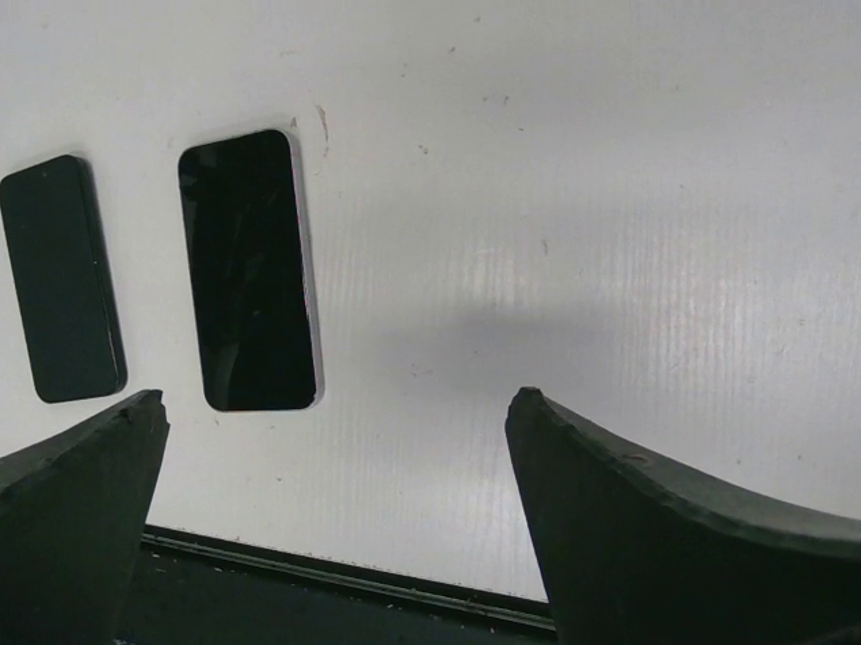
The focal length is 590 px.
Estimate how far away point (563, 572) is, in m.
0.116
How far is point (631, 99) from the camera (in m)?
0.250
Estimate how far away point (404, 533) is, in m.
0.303
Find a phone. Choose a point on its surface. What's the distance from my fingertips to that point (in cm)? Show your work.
Where the fingertips would meet: pixel (339, 400), depth ≈ 14.9 cm
Phone: pixel (49, 210), depth ≈ 36.7 cm
Forward = object depth - fingertip depth = 36.7 - 14.9 = 21.8 cm
Right of the fingertips ≈ -18.5 cm
Down from the fingertips ≈ -9.3 cm
Total distance = √(forward² + right² + down²) = √(21.8² + (-18.5)² + (-9.3)²) = 30.1 cm
